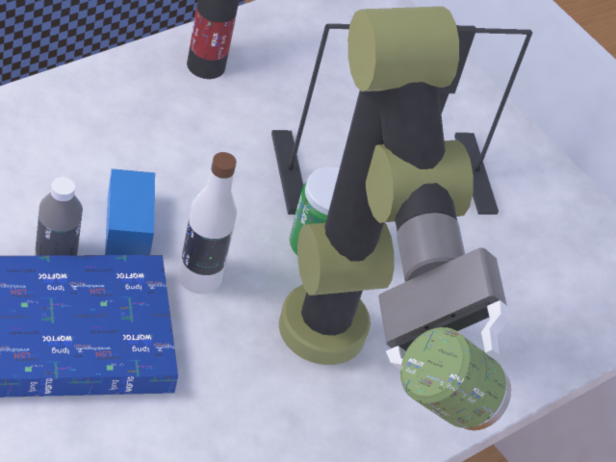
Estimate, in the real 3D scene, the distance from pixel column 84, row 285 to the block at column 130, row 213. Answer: ~0.13 m
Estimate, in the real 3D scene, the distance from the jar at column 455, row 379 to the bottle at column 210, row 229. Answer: ~0.51 m
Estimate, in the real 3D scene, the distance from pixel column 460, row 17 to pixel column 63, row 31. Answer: ~0.73 m
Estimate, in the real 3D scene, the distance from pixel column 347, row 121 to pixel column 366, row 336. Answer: ~0.43 m
